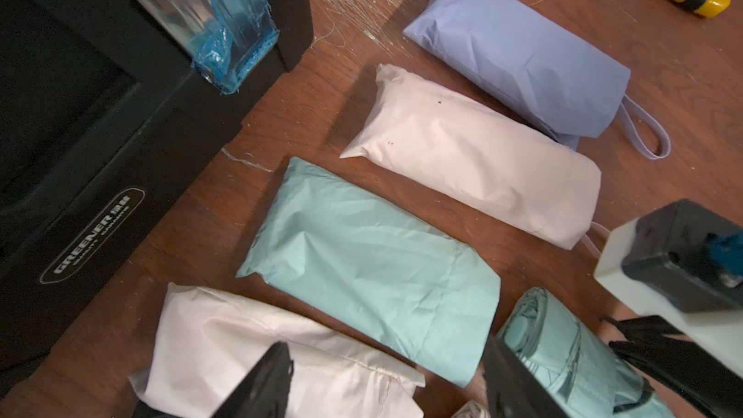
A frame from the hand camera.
Aligning the fingers with the toolbox at (74,130), as seen in the wrist camera, takes a vertical move of 5 cm up.
The move that takes the tool tip to the empty pink sleeve at (333,388), in its own frame, is 3 cm left, 10 cm down and 5 cm forward.
The lateral move that lines the hand up with the toolbox at (74,130) is 13 cm left.
The gripper's remaining advance to be level with the toolbox at (74,130) is 6 cm.
